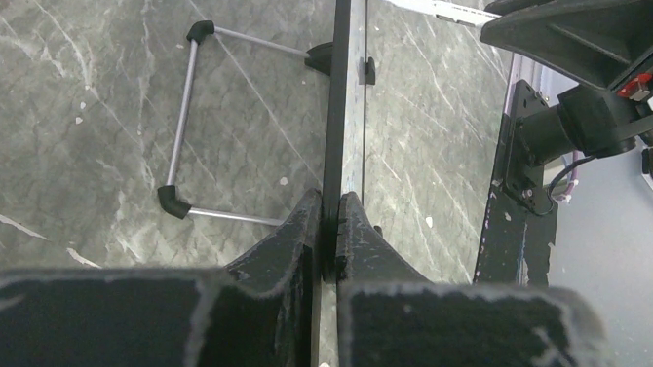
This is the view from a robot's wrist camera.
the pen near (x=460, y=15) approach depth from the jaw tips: 13.1 centimetres.
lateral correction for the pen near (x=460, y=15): Right.
